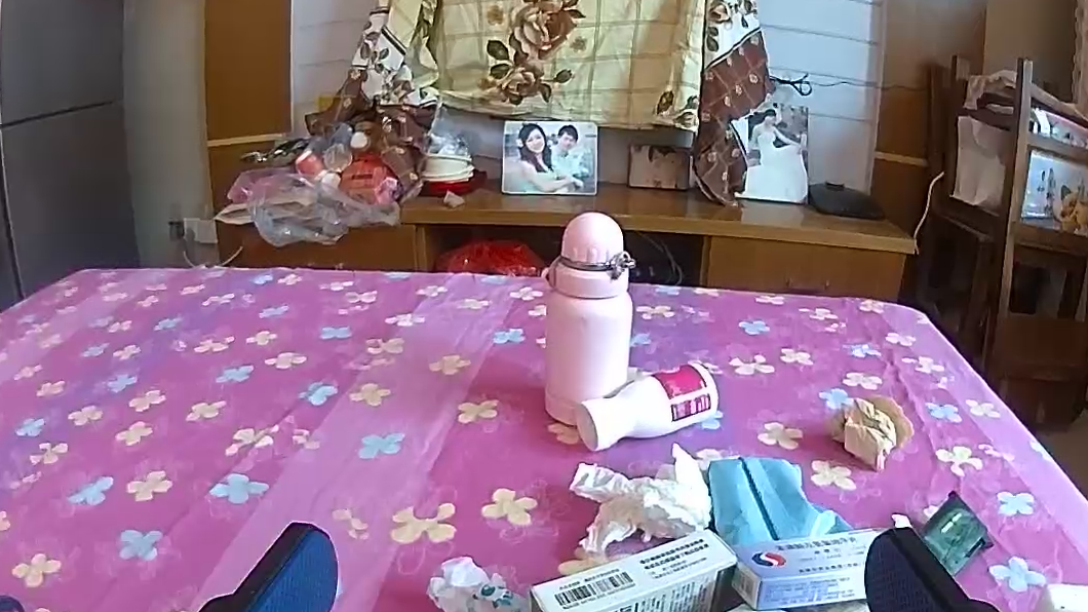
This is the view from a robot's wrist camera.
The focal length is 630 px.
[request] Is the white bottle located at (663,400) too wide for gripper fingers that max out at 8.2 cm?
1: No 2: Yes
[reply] 1
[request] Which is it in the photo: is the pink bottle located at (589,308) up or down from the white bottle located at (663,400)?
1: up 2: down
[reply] 1
